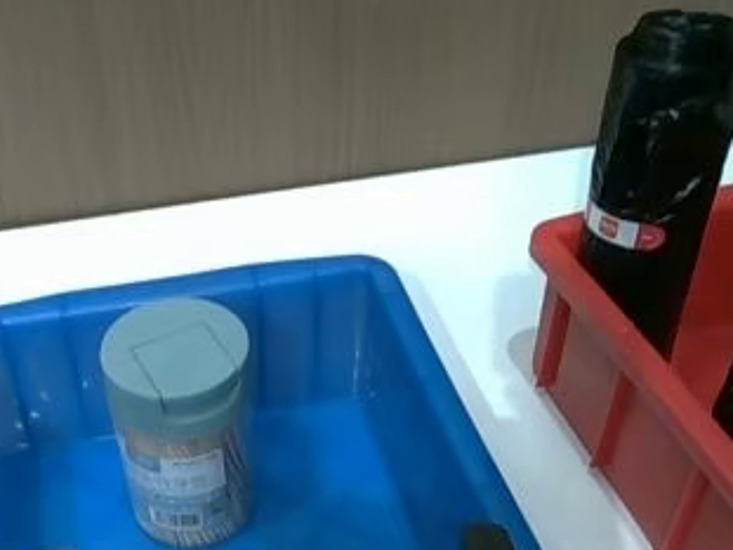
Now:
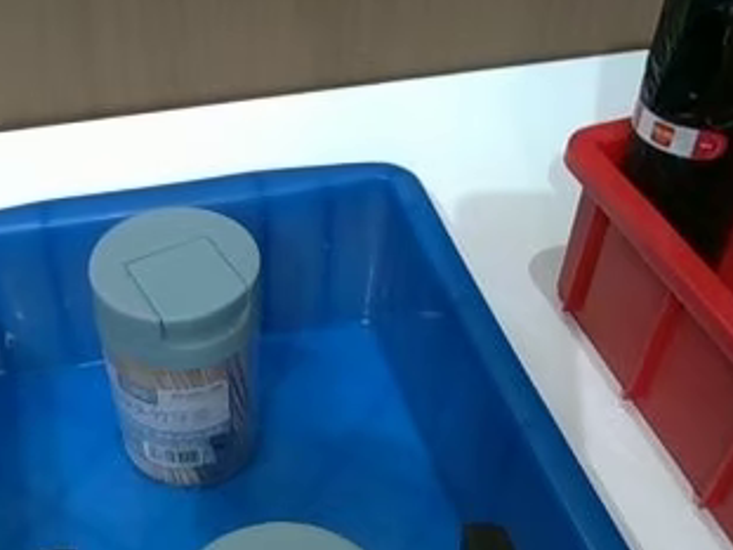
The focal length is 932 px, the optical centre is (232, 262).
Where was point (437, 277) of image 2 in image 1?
[408, 357]
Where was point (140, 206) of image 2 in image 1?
[147, 296]
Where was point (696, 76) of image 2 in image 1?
[631, 178]
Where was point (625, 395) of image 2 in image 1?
[592, 463]
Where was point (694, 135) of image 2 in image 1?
[635, 228]
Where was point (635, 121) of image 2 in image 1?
[586, 215]
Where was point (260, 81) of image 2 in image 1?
[263, 177]
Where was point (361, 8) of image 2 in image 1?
[354, 110]
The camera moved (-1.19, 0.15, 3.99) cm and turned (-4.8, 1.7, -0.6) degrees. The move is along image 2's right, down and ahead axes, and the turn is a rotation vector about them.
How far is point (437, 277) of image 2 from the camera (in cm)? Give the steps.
In image 1: (408, 357)
Lens distortion: small
Corrected for the turn = (408, 357) rotated by (4.8, -1.7, 0.6) degrees = (378, 280)
Shift in x = 378 − 437 = -59 px
Pixels from centre = 378 − 232 = 146 px
Depth = (focal length × move right − pixels from centre × move ahead) / shift = (932 × (-1.19) − 146 × 3.99) / (-59) = (-1109.08 − 582.54) / (-59) = -1691.62 / (-59) = 28.7 cm
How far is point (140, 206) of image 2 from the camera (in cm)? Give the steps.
In image 1: (147, 296)
Lens distortion: small
Corrected for the turn = (147, 296) rotated by (4.8, -1.7, 0.6) degrees = (119, 217)
Shift in x = 119 − 140 = -21 px
Pixels from centre = 119 − 232 = -113 px
Depth = (focal length × move right − pixels from centre × move ahead) / shift = (932 × (-1.19) − (-113) × 3.99) / (-21) = (-1109.08 − (-450.87)) / (-21) = -658.21 / (-21) = 31.3 cm
